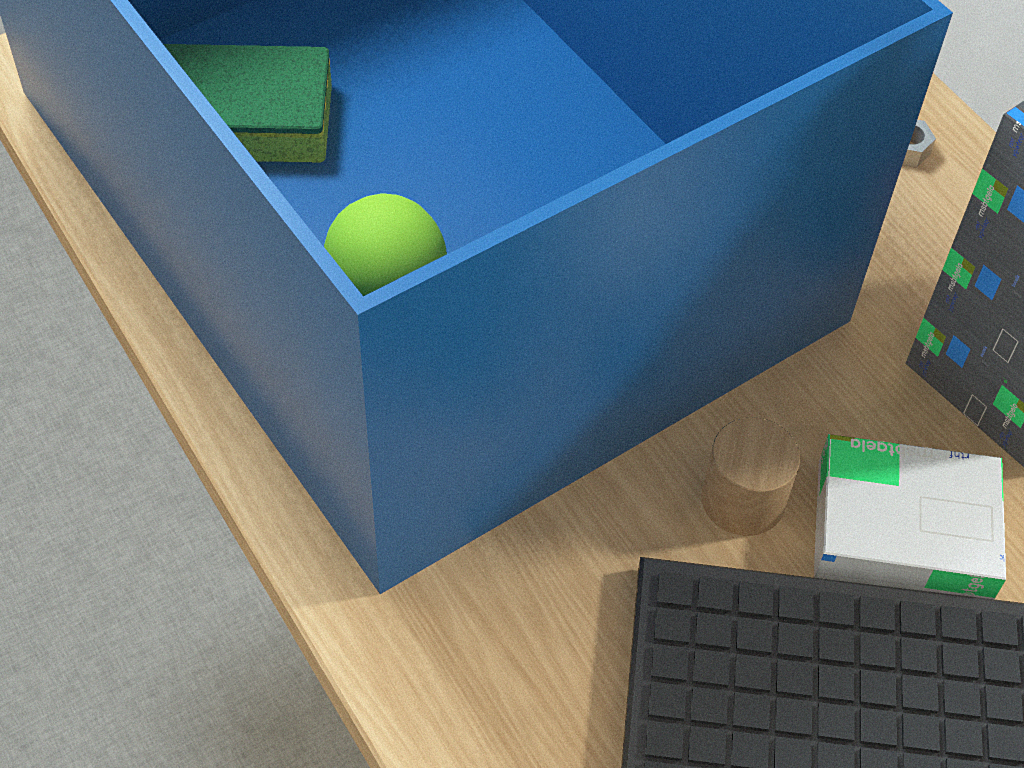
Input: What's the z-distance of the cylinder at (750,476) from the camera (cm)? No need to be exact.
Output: 76
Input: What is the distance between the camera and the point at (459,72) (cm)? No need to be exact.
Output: 97
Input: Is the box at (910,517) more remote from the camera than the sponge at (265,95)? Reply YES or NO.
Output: NO.
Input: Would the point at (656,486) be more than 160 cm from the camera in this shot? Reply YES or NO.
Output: NO.
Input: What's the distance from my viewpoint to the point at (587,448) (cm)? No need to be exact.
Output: 79
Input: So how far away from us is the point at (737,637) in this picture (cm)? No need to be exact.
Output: 74
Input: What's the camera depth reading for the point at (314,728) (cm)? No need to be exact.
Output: 140
